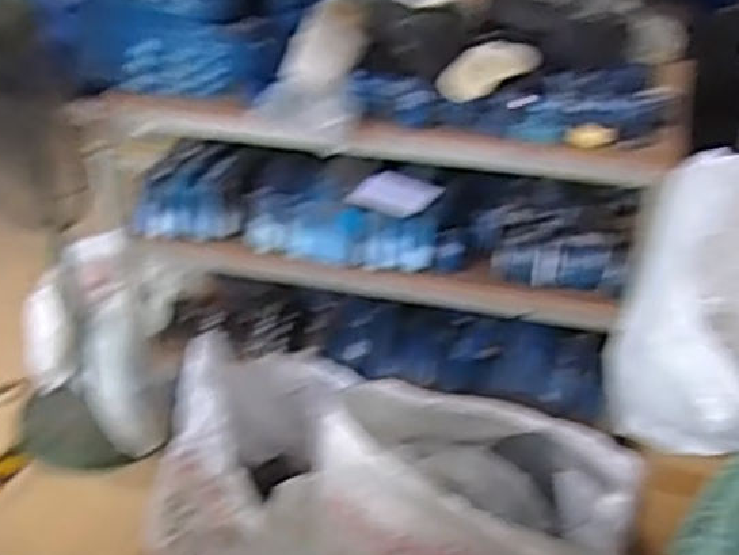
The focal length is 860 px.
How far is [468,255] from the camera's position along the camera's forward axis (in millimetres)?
1682

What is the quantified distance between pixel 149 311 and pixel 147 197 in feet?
1.174

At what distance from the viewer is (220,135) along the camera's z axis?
5.623 ft

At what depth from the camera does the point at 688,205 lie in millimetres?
1291

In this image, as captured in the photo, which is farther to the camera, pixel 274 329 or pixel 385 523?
pixel 274 329

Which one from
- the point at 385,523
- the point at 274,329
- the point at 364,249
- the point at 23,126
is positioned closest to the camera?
the point at 385,523

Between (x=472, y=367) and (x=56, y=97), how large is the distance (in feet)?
3.685

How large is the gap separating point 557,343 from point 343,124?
62.5 cm

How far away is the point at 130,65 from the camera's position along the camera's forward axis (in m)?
1.727

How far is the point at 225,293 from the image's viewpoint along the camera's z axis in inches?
82.69

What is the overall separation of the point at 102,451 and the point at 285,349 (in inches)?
25.53

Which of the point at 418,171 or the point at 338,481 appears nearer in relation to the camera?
the point at 338,481

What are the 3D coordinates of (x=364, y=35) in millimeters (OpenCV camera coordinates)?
(-7, -422, 1635)

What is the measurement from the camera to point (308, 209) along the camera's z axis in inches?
68.99

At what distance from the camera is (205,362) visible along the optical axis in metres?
1.656

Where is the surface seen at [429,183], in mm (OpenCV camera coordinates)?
(119, -176, 1742)

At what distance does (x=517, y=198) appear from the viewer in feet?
6.153

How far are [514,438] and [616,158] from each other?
60.6 cm

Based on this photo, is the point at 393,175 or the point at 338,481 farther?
the point at 393,175

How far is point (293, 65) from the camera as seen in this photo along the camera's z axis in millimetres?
1643

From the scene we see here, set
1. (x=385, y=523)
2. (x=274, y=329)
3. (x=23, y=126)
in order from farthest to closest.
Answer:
1. (x=23, y=126)
2. (x=274, y=329)
3. (x=385, y=523)

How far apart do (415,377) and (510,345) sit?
0.773 ft

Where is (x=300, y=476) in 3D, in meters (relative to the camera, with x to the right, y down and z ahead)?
(-0.138, 0.401, 1.698)
